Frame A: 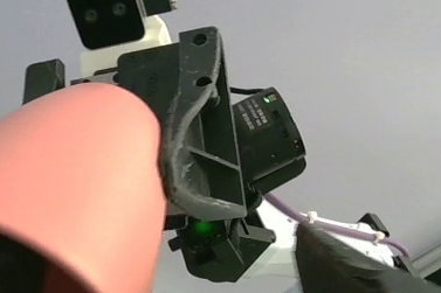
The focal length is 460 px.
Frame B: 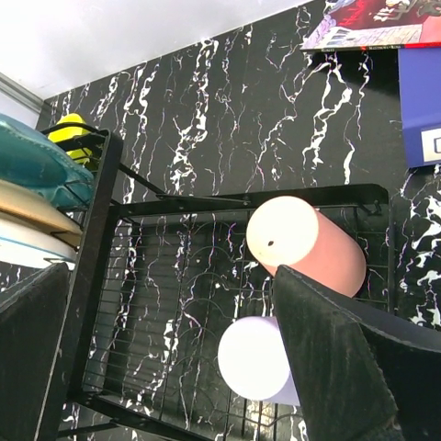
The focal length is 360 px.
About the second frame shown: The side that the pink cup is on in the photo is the right.
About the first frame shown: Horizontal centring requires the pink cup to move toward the right.
